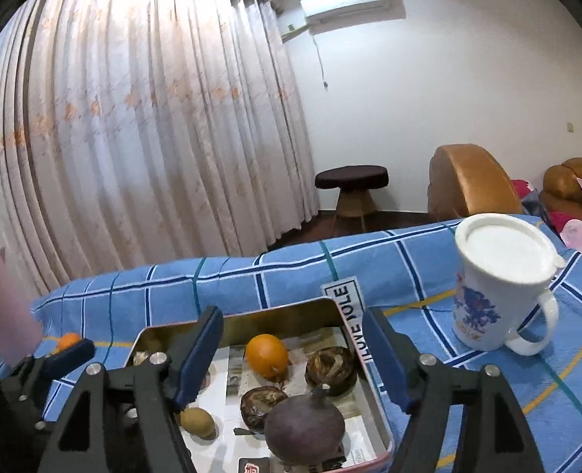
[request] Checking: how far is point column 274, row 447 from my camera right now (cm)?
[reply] 10.0 centimeters
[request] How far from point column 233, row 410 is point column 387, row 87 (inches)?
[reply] 96.3 inches
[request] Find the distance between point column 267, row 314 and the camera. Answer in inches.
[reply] 8.3 inches
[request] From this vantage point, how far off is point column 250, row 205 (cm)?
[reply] 171.5 centimeters
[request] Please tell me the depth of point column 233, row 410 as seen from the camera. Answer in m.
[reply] 0.159 meters
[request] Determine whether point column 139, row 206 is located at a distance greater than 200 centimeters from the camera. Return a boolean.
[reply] False
